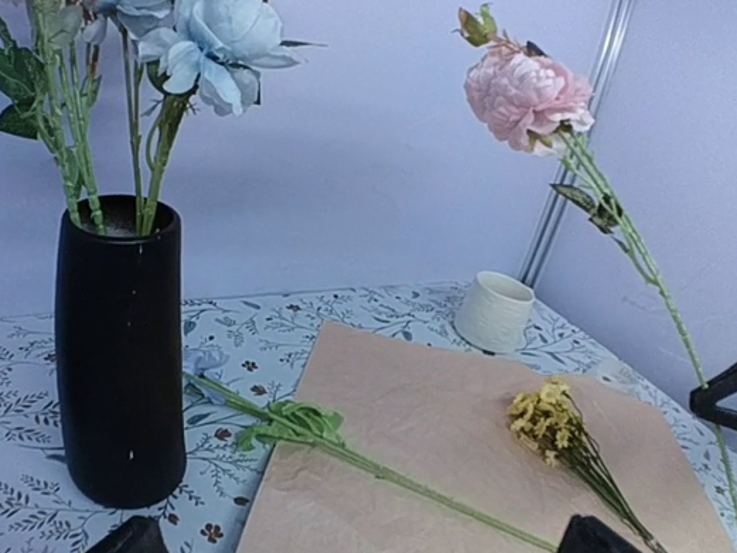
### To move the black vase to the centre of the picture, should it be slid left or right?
Right.

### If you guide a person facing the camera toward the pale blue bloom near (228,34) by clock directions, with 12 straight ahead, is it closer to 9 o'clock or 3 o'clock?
3 o'clock.

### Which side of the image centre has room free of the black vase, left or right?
Right.

